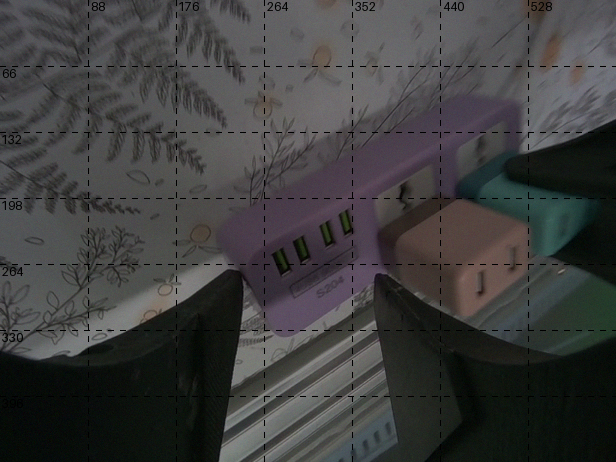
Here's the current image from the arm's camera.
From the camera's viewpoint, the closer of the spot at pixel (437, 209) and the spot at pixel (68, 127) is the spot at pixel (68, 127).
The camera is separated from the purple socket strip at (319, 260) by 15 cm.
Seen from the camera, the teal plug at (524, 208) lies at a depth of 15 cm.
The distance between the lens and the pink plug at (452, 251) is 14 cm.
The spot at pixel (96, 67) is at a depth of 12 cm.
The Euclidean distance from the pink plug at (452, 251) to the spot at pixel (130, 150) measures 12 cm.
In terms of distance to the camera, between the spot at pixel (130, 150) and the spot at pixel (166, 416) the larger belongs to the spot at pixel (130, 150).
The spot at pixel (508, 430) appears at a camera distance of 5 cm.
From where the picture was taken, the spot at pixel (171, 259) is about 15 cm away.
